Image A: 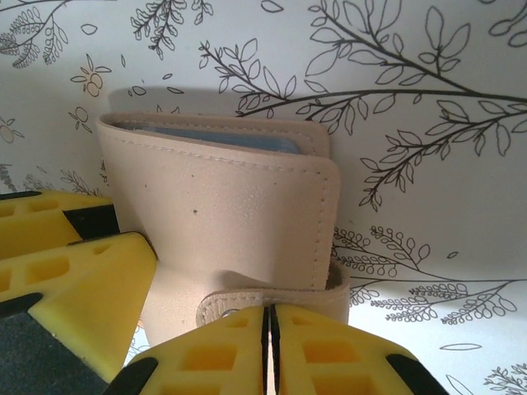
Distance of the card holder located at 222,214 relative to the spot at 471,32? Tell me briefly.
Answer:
Best guess: 6.9 cm.
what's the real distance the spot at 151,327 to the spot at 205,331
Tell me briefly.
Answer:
I'd say 7.0 cm.
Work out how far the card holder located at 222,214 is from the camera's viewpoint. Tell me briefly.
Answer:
Estimated at 8.6 cm.
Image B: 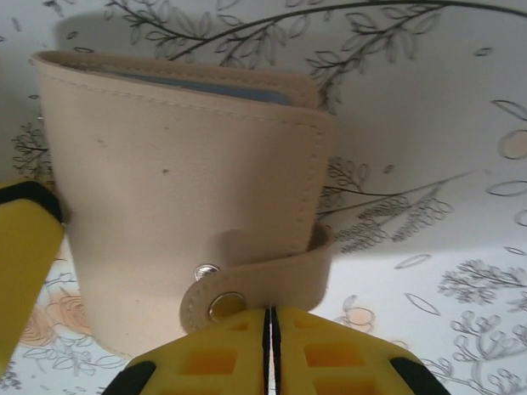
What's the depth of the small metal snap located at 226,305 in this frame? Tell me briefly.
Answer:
It's 8.7 cm away.
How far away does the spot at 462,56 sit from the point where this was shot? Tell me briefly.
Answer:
Close to 7.6 cm.
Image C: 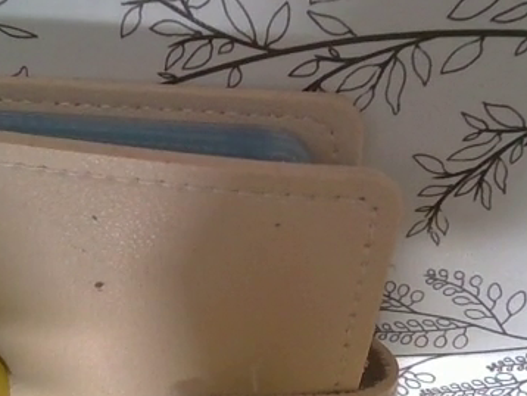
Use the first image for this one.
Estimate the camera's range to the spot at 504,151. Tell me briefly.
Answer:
I'd say 7.0 cm.
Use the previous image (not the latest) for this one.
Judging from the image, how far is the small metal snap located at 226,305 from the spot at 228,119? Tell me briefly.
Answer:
Estimated: 4.8 cm.
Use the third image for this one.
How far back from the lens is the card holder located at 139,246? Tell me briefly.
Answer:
7.5 cm.
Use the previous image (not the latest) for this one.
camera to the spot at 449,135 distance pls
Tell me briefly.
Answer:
The camera is 8.4 cm from the spot at 449,135.
